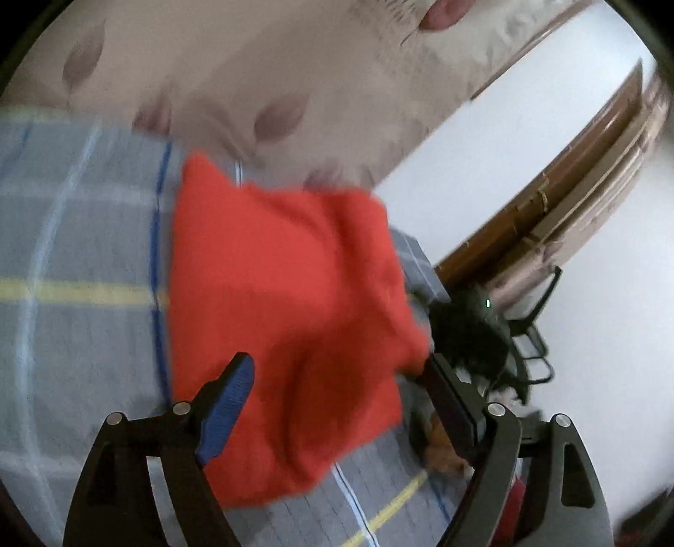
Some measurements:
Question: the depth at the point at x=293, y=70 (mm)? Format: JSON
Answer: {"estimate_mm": 207}

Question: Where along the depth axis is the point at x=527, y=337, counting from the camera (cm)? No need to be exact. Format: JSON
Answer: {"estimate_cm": 123}

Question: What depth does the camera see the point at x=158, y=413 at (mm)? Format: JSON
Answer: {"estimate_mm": 113}

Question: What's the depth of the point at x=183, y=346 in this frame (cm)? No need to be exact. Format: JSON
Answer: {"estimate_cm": 13}

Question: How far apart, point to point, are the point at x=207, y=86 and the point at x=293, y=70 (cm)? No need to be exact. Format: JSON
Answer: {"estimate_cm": 10}

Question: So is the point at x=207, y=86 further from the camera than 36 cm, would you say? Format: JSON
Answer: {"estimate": false}

